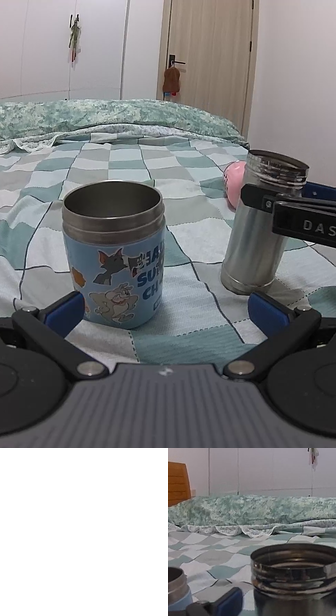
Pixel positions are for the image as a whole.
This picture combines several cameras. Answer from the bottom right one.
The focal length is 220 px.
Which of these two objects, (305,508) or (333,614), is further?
(305,508)

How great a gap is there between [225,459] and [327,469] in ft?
4.065

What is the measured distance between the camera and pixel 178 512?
147.7 cm

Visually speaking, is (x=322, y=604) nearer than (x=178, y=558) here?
Yes

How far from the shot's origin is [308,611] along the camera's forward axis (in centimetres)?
12.2

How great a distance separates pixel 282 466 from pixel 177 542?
1605mm

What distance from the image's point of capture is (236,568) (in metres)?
0.581

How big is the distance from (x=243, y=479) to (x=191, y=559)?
194.9 centimetres

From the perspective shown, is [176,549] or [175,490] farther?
[175,490]

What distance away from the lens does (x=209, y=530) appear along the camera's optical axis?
1.111 m

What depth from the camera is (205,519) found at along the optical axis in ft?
4.269

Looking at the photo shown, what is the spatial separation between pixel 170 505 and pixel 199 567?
162.9 centimetres

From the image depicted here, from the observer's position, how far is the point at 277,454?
7.416ft

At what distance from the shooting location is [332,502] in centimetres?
99.8

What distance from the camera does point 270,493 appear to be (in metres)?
2.364

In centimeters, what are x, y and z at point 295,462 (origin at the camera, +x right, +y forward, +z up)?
(42.6, 218.0, 72.0)

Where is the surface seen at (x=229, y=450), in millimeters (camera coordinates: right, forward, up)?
(-300, 2541, 977)
